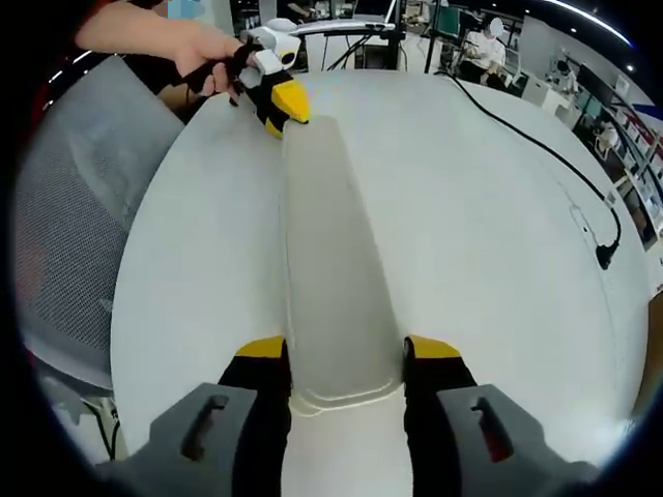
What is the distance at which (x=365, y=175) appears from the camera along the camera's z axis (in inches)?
7.75

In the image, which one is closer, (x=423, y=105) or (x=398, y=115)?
(x=398, y=115)

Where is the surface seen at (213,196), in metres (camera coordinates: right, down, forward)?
(-0.129, -0.047, 0.191)

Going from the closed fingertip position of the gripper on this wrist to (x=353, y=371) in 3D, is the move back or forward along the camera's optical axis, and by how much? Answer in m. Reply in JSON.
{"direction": "back", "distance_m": 0.042}

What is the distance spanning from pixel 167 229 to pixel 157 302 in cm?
7.9

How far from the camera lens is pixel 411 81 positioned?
1.169 ft

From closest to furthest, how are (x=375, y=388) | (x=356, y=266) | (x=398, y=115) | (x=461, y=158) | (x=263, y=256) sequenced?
(x=375, y=388) → (x=356, y=266) → (x=263, y=256) → (x=461, y=158) → (x=398, y=115)

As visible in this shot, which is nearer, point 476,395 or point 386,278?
point 476,395

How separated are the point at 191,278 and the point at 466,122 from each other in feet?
1.324

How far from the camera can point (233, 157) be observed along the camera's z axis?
0.726 ft

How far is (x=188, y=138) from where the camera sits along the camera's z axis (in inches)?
10.48

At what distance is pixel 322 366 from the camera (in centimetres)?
8.6

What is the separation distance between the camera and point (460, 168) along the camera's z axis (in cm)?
20.6

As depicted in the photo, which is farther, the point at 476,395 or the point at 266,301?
the point at 266,301

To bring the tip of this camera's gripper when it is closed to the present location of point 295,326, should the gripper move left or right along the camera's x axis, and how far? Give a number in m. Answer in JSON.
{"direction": "left", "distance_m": 0.033}

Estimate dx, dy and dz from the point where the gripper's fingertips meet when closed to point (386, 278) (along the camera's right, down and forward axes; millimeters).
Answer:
(19, -31, 19)

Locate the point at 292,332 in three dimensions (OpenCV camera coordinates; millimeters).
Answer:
(-23, 42, 95)

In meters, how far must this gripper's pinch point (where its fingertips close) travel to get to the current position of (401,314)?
0.029

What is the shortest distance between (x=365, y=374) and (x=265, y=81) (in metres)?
0.256

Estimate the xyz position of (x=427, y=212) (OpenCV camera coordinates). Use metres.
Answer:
(0.072, -0.025, 0.175)

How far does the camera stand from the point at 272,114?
0.210 meters

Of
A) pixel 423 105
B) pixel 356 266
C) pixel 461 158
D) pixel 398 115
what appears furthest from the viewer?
pixel 423 105

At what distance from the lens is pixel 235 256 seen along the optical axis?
0.515 ft

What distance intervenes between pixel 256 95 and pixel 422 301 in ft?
0.864

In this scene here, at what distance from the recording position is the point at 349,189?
143 mm

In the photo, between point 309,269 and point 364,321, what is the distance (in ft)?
0.125

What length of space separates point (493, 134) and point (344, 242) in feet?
1.065
